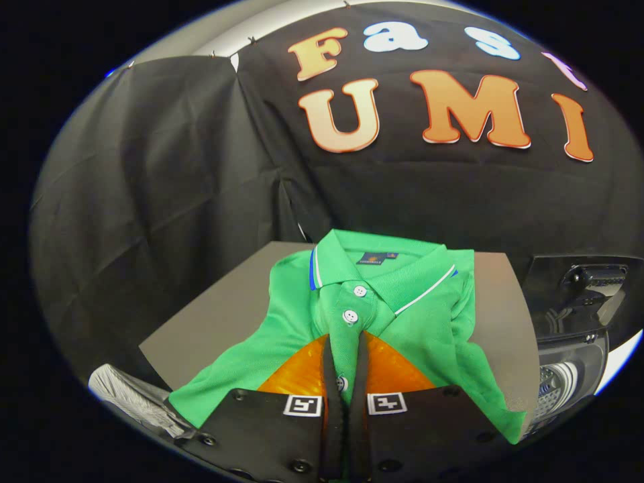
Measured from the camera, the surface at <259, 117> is 33.6 inches away.
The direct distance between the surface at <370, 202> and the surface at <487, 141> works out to 20.9 inches.
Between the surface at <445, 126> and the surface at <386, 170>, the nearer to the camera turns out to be the surface at <445, 126>.
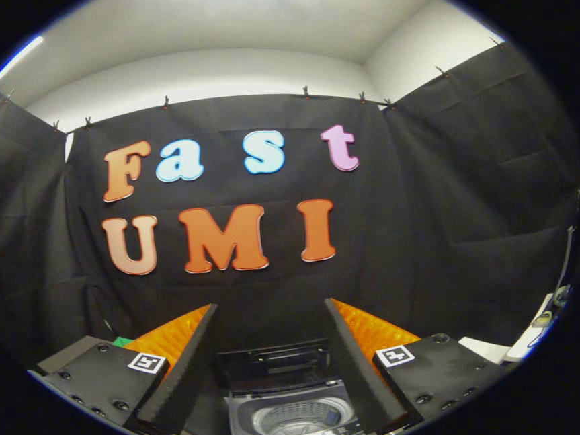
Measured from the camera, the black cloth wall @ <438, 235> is 37.5 inches away.
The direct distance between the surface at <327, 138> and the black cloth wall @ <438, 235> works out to 32.8 inches.
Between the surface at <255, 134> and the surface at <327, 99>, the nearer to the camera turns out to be the surface at <255, 134>.
